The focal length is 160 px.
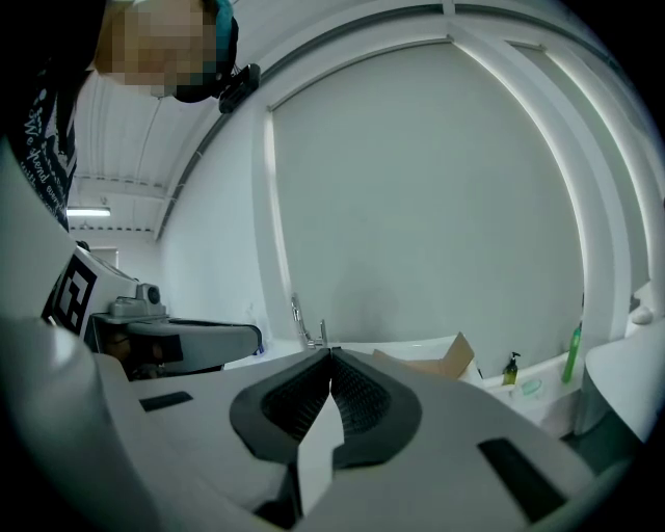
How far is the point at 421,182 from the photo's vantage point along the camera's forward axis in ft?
1.881

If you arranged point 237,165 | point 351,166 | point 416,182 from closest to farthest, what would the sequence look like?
point 416,182
point 351,166
point 237,165

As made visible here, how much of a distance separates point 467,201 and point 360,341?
78.0 centimetres

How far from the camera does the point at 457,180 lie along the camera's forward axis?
1.658 feet

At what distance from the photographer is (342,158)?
2.363 feet

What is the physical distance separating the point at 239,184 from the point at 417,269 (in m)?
1.064

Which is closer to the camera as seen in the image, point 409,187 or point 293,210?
point 409,187

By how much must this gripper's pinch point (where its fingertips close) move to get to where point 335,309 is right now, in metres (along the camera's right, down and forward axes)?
(0.014, 0.155, 0.651)

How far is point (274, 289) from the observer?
78.0 cm

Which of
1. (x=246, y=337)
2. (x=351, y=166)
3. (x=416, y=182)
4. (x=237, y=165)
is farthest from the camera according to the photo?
(x=237, y=165)

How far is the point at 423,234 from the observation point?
23.04 inches

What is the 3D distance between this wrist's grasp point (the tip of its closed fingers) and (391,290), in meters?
0.601

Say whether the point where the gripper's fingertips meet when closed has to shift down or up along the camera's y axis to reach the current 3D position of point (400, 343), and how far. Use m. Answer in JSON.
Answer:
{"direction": "down", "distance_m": 0.192}

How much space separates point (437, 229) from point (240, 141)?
1325mm

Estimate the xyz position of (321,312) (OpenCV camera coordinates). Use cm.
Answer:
(-6.3, 23.4, 78.9)

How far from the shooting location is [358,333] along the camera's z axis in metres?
0.712

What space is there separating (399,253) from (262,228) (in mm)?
686

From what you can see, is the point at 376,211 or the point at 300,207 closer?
the point at 376,211

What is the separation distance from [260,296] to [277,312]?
122 mm

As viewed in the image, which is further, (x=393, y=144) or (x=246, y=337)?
(x=393, y=144)

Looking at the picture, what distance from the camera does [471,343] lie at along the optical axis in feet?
1.648

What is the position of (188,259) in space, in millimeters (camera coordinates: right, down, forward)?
(-1451, -76, 1241)

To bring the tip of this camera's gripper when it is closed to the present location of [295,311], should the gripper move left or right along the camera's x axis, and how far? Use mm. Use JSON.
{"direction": "left", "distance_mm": 100}

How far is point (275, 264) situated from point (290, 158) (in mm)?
677

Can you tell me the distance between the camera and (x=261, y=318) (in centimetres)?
71.5

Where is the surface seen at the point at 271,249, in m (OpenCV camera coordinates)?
(-0.335, -0.092, 0.813)

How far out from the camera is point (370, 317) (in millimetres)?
688
